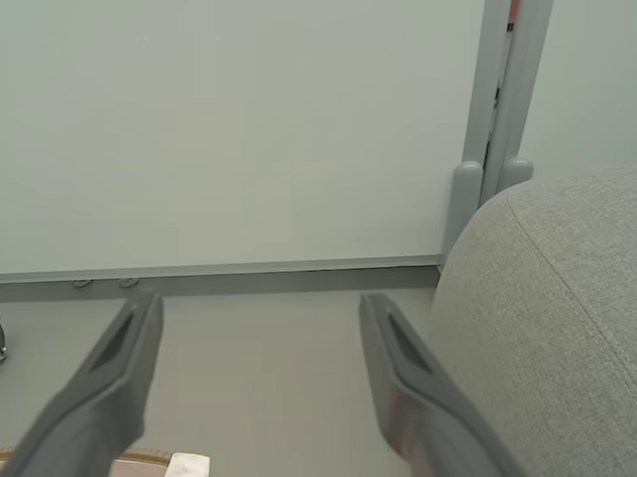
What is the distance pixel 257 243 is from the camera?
809 millimetres

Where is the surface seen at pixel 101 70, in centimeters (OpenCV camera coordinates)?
(-29.6, -23.0, 66.3)

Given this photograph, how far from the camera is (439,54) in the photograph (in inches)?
27.11

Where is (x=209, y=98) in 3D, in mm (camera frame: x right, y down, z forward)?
(-152, -195, 693)

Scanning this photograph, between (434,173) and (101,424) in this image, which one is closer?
(101,424)

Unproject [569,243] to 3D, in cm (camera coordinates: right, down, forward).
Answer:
(18.0, 0.5, 38.4)

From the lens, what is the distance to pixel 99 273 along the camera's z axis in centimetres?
82.0

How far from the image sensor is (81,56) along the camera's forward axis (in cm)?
65.2

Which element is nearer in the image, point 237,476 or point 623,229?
point 623,229

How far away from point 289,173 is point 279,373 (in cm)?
30.2

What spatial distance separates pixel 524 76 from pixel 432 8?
155mm

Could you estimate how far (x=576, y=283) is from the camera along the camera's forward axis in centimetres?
35.3

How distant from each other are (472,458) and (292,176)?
70.2 cm

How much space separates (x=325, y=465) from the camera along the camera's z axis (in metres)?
0.59

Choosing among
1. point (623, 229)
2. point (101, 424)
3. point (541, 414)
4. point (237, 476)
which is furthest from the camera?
point (237, 476)

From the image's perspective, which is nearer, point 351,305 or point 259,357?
point 259,357

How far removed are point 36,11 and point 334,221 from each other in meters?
0.50

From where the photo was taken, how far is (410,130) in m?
0.73

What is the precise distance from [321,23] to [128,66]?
0.852 feet

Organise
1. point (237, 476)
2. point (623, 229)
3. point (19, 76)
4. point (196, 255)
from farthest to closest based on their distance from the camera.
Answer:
point (196, 255) > point (19, 76) > point (237, 476) > point (623, 229)

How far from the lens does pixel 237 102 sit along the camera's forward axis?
698 mm

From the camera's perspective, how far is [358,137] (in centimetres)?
73.5

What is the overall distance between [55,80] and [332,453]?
631 mm
